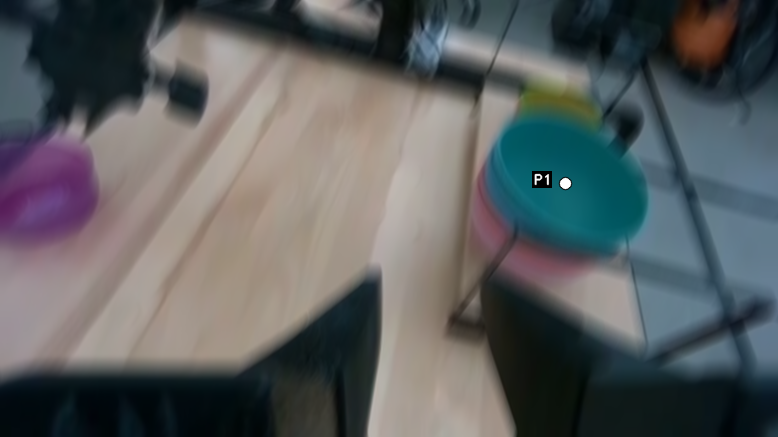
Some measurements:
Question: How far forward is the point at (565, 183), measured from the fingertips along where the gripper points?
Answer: 0.31 m

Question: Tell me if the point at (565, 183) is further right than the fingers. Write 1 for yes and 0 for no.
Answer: 1

